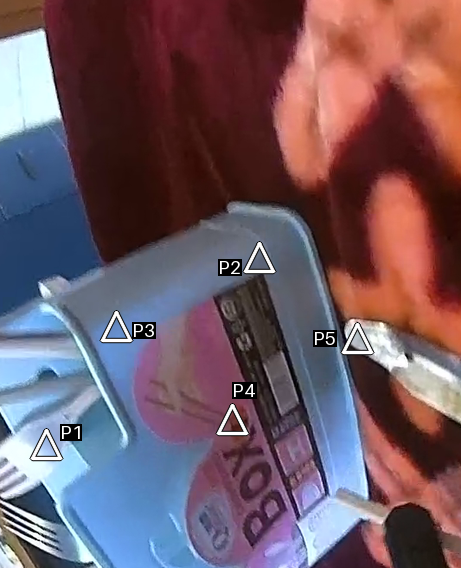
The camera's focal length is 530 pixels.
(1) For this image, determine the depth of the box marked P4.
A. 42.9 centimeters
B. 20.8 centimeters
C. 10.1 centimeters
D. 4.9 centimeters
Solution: B. 20.8 centimeters
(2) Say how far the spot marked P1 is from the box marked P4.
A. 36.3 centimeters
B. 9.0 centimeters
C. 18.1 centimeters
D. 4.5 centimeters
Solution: B. 9.0 centimeters
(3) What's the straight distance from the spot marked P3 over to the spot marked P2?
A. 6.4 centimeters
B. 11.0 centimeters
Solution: A. 6.4 centimeters
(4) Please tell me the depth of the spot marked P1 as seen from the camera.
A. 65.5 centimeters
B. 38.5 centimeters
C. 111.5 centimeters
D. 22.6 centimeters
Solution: D. 22.6 centimeters
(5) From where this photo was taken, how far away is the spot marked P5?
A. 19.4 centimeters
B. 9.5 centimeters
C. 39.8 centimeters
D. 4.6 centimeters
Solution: A. 19.4 centimeters
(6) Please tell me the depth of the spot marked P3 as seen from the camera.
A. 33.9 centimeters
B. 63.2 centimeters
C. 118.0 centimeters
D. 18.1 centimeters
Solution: D. 18.1 centimeters
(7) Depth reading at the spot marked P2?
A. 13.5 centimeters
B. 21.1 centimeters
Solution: B. 21.1 centimeters
